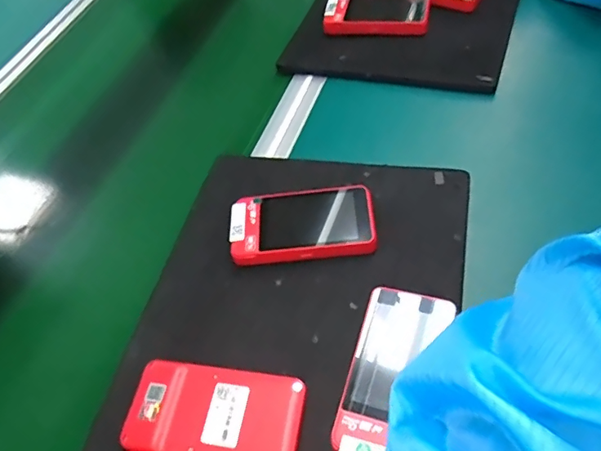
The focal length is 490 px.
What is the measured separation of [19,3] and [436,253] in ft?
6.954

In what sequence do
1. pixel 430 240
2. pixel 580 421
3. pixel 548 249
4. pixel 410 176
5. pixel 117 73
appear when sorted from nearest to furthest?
pixel 580 421 < pixel 548 249 < pixel 430 240 < pixel 410 176 < pixel 117 73

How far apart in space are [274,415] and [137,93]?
0.942m

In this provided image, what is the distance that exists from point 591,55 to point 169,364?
20.01 inches

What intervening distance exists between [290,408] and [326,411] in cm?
2.5

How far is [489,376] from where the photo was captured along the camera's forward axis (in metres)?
0.251

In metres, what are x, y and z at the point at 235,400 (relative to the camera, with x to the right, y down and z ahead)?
(-0.044, 0.119, 0.333)

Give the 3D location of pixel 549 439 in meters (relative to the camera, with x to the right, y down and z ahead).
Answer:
(0.113, 0.098, 0.223)

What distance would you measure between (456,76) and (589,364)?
0.350 m

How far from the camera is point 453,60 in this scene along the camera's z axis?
536 millimetres

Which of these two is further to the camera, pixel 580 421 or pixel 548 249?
pixel 548 249

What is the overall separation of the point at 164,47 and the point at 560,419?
108.5 cm

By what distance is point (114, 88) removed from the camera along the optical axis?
3.508 ft

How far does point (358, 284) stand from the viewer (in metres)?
0.388

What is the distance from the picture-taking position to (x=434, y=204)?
0.423 metres

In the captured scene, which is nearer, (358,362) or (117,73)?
(358,362)

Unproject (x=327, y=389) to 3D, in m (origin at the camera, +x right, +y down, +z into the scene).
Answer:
(0.018, 0.113, 0.339)

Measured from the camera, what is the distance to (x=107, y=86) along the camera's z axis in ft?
3.473

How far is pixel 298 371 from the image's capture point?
0.352m

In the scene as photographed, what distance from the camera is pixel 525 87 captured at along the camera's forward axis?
1.661 feet

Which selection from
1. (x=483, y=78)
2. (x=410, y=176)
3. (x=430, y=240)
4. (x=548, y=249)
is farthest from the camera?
(x=483, y=78)

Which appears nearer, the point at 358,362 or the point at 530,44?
the point at 358,362

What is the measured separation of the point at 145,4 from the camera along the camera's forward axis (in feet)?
3.444
